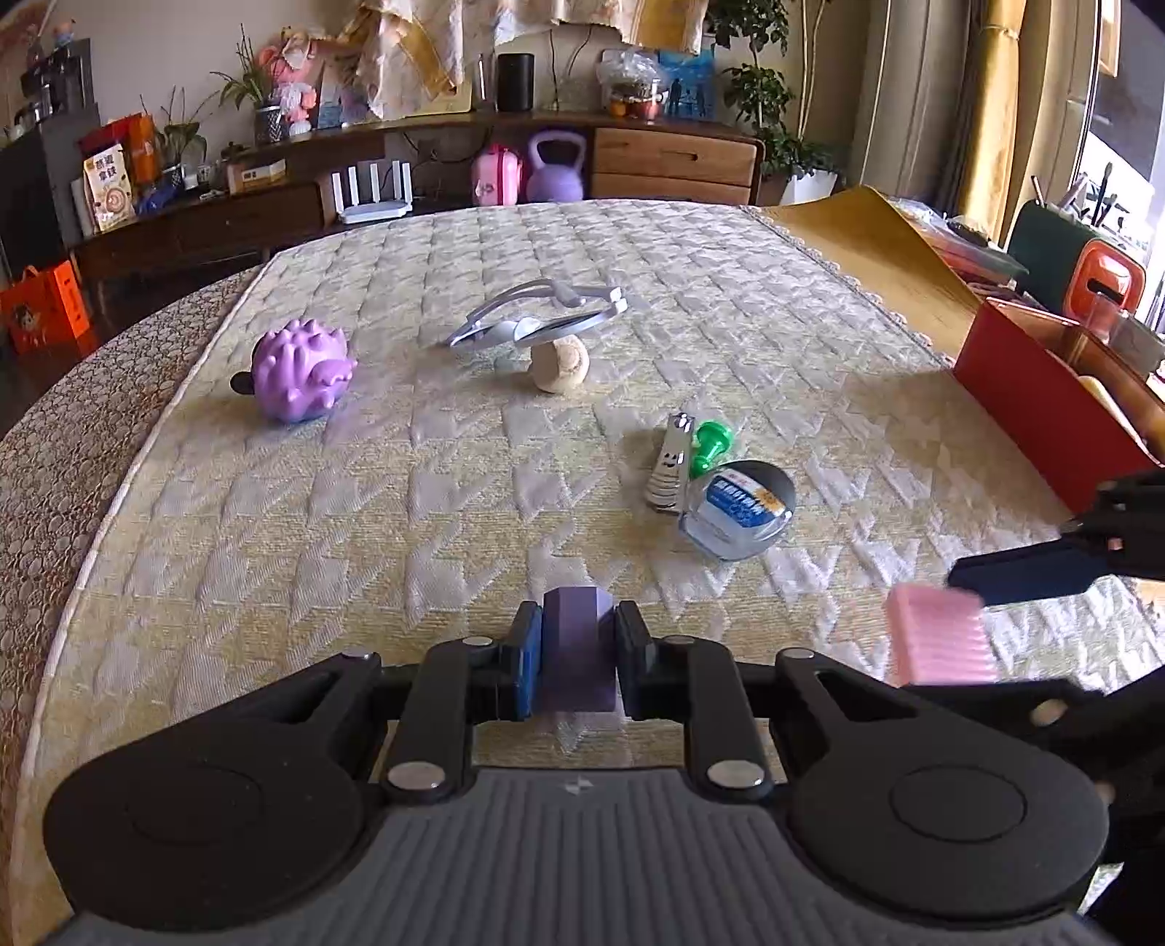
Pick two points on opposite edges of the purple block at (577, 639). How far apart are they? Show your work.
True size ≈ 3.4 cm
Edge pixels: (577, 586), (577, 712)
Apparent size = 712 - 586 = 126 px
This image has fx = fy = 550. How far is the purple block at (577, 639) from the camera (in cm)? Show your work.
Depth = focal length * true size / apparent size = 550 * 3.4 / 126 = 14.8 cm
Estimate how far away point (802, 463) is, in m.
0.24
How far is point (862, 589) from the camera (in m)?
0.19
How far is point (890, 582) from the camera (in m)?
0.19
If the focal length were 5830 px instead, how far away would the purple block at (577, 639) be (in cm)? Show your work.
Depth = focal length * true size / apparent size = 5830 * 3.4 / 126 = 157.3 cm
